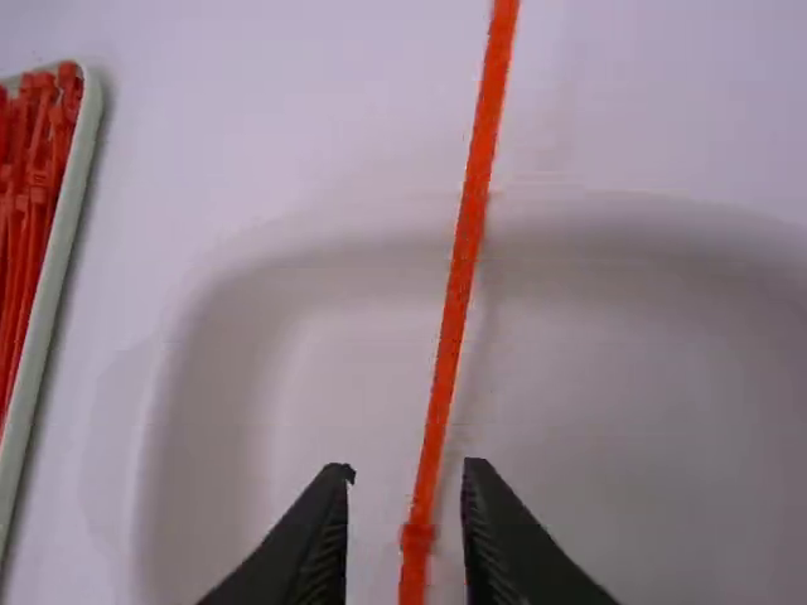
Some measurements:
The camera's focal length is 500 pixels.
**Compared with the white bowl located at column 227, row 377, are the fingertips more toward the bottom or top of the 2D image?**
Bottom.

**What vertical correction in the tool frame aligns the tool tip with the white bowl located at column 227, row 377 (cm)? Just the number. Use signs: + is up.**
-2.5

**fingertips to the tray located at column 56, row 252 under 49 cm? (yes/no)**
Yes.

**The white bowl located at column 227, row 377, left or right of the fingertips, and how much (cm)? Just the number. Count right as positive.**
-6.4

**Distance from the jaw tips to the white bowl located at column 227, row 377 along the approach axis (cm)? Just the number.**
7.6

